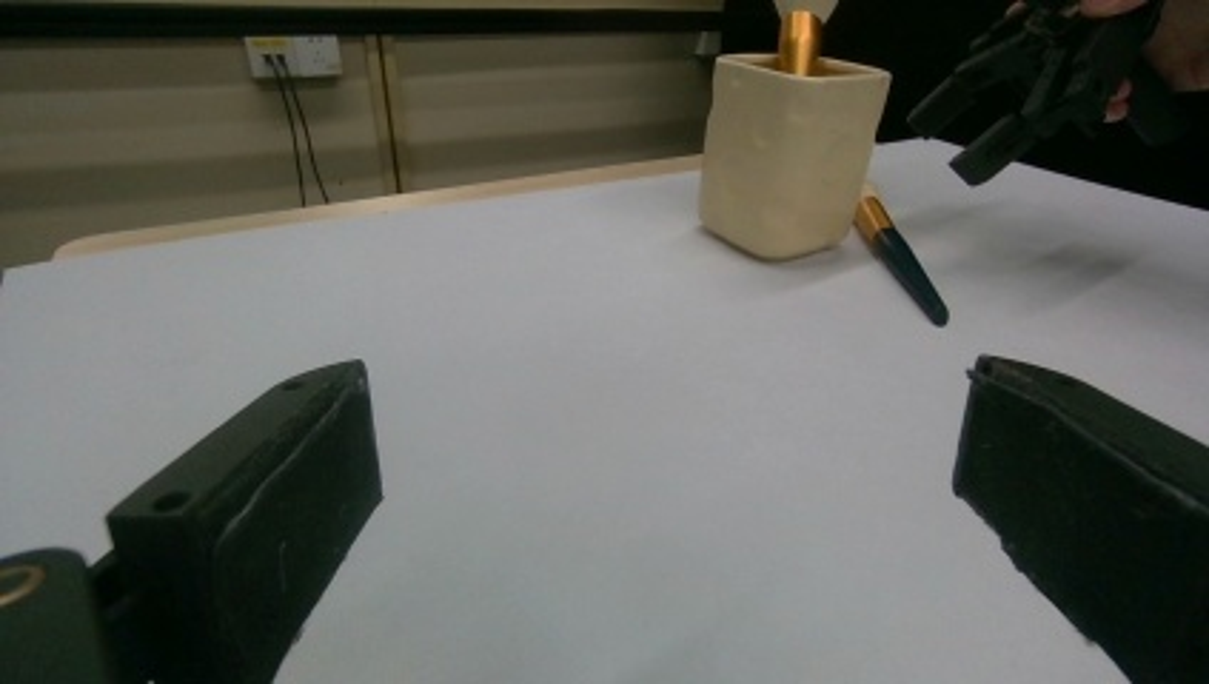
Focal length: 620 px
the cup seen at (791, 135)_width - 10 centimetres
